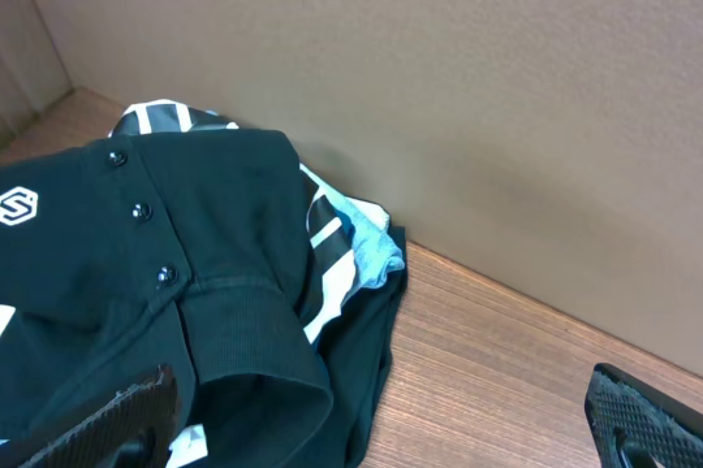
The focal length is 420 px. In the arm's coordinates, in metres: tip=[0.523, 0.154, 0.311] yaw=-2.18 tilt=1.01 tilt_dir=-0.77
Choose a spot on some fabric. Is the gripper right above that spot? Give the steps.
Fabric: pixel (112, 317)
Going straight down, the gripper lands at: (302, 446)
Error right in the image: about -0.118 m
Error up in the image: about 0.060 m
Image right, in the arm's axes = (cos(yaw), sin(yaw)) = (cos(-2.18), sin(-2.18)) = (-0.572, -0.820)
Image up, in the arm's axes = (-sin(yaw), cos(yaw)) = (0.820, -0.572)
Move = error right * image right + error up * image up = -0.118 * (-0.572, -0.820) + 0.060 * (0.820, -0.572) = (0.117, 0.062) m
New position = tip + move = (0.523, 0.154) + (0.117, 0.062) = (0.640, 0.216) m
Length of the move = sqrt(0.117^2 + 0.062^2) = 0.132 m
Lined up (within 0.02 m)? 0.132 >= 0.02, so no
